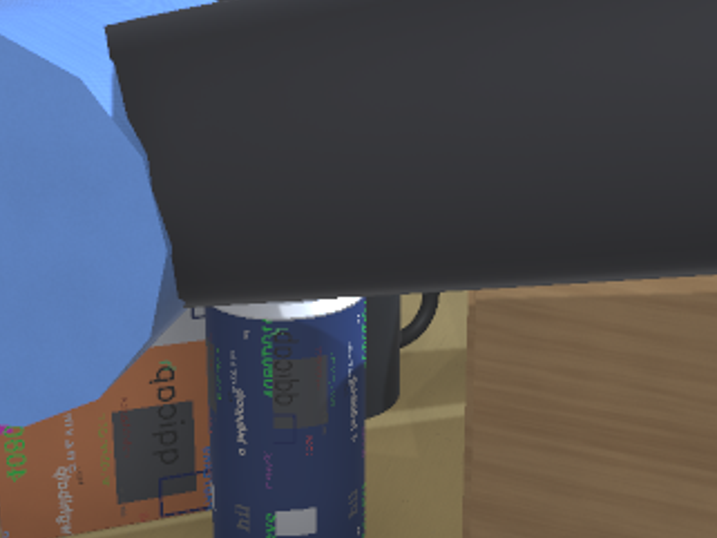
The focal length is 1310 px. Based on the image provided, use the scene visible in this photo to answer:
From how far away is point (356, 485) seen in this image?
55.7cm

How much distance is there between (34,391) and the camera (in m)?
0.309

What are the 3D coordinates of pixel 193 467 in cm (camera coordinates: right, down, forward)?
(-7.4, 8.9, 59.9)

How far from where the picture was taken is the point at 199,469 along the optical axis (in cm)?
60.0

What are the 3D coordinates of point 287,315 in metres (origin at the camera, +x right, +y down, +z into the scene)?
(-0.028, 0.018, 0.513)

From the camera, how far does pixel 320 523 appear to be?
547 millimetres

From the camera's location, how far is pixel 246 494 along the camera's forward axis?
1.781 feet

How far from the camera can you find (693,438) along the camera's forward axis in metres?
0.442

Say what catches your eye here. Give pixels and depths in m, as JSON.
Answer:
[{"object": "can", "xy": [287, 434], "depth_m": 0.529}]

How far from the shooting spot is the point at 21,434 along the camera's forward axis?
1.859ft

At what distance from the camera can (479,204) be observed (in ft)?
0.822
